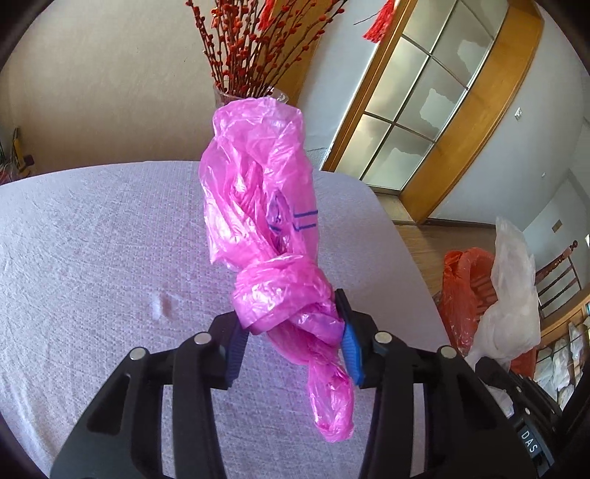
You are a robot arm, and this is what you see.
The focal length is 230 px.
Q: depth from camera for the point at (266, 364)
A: 12.6 centimeters.
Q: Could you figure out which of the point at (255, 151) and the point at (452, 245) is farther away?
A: The point at (452, 245).
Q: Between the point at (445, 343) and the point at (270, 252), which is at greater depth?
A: The point at (445, 343).
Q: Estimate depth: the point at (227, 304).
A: 14.3 centimeters.
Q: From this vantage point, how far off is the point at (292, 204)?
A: 9.2 centimeters.
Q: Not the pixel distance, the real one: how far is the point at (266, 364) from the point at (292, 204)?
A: 9.9 centimeters.
